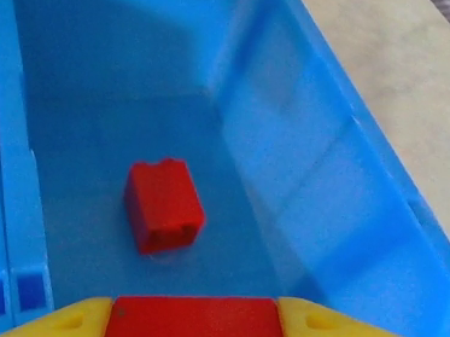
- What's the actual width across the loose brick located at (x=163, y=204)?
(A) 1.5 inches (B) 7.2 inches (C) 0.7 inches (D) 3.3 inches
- (A)
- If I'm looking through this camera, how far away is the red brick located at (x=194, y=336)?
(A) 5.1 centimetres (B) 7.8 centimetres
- (B)
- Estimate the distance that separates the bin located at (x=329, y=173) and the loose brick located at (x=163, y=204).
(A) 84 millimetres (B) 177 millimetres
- (A)
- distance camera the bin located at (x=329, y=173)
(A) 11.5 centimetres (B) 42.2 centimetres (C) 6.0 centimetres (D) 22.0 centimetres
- (D)
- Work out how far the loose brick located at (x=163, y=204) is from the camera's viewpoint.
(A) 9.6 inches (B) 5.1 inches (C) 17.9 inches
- (A)
